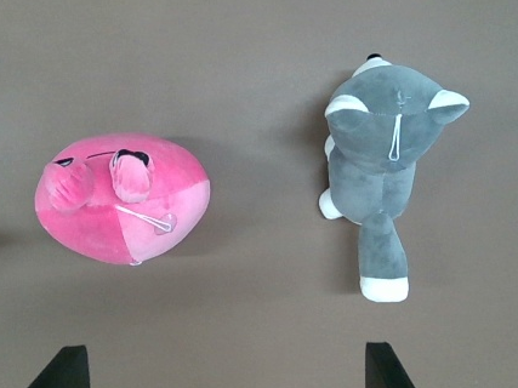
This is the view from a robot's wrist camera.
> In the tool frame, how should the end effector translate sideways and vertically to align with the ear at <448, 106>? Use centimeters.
right: 19.6cm, then up: 9.8cm
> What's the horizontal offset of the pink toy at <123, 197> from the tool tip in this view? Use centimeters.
left: 11.2cm
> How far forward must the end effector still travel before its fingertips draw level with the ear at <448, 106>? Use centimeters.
29.8cm
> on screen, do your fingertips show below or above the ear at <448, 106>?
below
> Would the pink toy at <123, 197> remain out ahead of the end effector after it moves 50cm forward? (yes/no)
no
